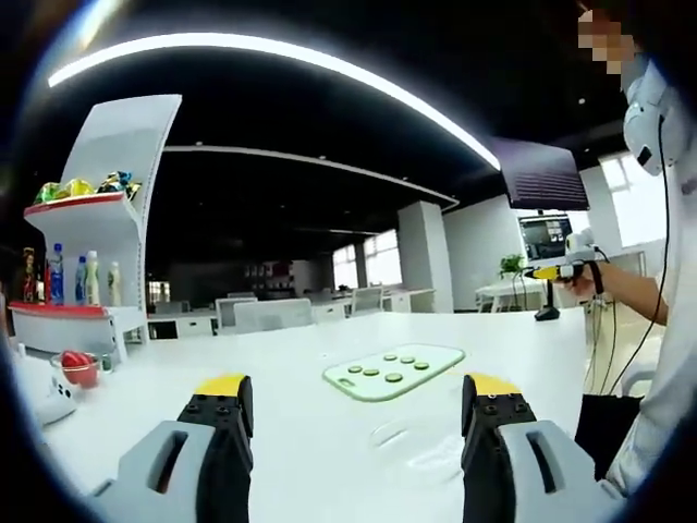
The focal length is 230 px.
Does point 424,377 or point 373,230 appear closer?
point 424,377

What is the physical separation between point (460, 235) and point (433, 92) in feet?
12.26

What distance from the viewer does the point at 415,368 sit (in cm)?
41.3

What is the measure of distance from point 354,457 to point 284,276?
4.40 meters

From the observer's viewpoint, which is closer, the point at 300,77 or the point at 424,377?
the point at 424,377

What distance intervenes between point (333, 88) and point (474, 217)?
415.4 cm

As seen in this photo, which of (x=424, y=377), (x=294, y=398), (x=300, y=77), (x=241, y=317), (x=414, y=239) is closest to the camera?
(x=294, y=398)

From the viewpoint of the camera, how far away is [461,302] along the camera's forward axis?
16.224ft

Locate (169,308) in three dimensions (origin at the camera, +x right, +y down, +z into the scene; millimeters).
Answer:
(-2715, 634, 2506)

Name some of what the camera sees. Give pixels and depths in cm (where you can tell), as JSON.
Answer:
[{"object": "white shelf", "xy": [104, 218]}, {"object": "white table", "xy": [305, 349], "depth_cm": 68.9}, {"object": "pale green cutting board", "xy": [419, 376], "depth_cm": 37.4}]

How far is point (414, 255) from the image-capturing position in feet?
15.42

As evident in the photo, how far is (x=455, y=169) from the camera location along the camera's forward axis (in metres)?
3.57

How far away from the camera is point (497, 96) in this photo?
1747mm

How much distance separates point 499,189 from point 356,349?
16.296 feet

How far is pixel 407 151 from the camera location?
3.09 meters

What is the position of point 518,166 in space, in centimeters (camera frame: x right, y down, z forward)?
(73.4, -44.5, 77.1)

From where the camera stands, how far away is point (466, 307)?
4.82 m

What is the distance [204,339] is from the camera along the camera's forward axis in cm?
83.6
